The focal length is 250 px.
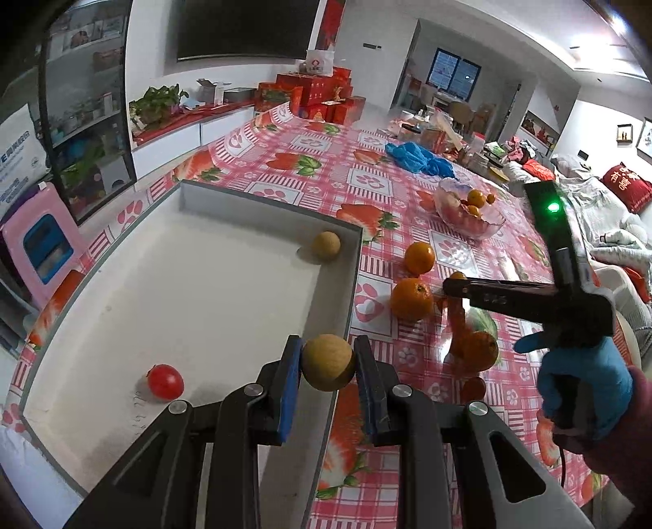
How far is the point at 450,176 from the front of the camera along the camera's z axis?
1.613ft

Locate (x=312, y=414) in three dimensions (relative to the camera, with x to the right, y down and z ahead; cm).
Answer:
(-1.1, 8.9, 14.9)

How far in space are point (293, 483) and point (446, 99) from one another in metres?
5.81

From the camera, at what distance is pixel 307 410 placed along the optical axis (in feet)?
0.49

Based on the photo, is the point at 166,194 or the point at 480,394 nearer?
the point at 480,394

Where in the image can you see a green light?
(553, 207)

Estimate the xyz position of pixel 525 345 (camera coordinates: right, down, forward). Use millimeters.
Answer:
(162, 55, 154)

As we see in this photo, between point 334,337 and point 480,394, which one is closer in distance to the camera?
point 334,337

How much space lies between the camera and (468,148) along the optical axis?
0.96 meters

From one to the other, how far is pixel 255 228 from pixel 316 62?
8.494 ft

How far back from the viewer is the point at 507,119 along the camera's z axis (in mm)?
3400

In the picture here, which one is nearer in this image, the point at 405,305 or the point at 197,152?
the point at 405,305

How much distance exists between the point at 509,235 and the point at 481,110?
237.41 inches

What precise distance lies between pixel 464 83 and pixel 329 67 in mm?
4862

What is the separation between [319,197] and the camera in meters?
0.32

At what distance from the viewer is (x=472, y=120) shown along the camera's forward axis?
397.8 centimetres

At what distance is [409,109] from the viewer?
14.422 ft

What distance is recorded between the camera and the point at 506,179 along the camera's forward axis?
795 mm
